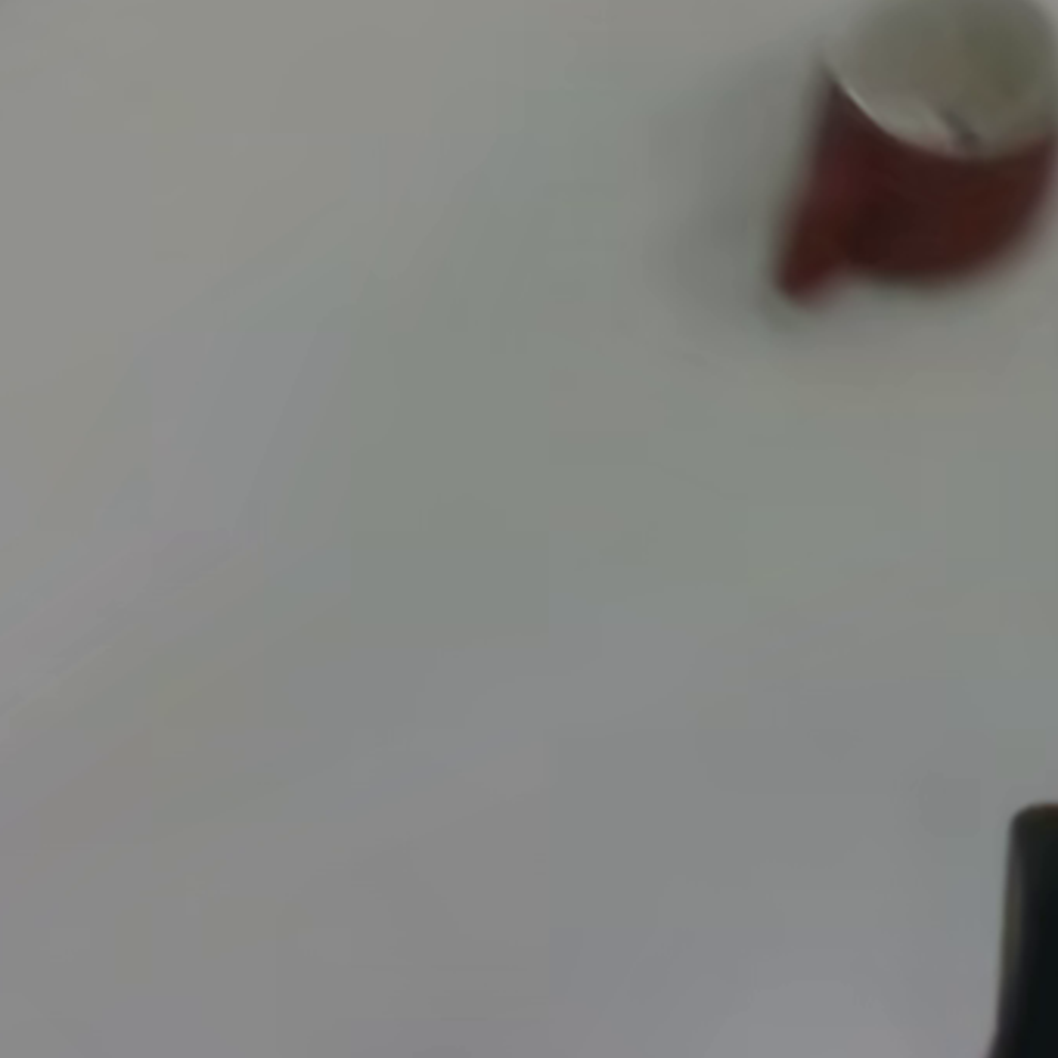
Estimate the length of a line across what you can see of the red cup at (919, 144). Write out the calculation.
Actual span: about 8.2 cm
Opposite edges: (820, 122), (1053, 176)
Span in pixels = sqrt((1053 - 820)^2 + (176 - 122)^2) = 239 px
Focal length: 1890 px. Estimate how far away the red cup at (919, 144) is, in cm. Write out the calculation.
Distance from the camera = focal length * actual span / span in pixels = 1890 * 8.2 / 239 = 64.8 cm
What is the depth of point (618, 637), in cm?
60.5
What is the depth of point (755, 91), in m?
0.706
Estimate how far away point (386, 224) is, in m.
0.677
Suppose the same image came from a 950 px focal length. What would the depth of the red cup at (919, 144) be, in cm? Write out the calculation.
Distance from the camera = focal length * actual span / span in pixels = 950 * 8.2 / 239 = 32.6 cm
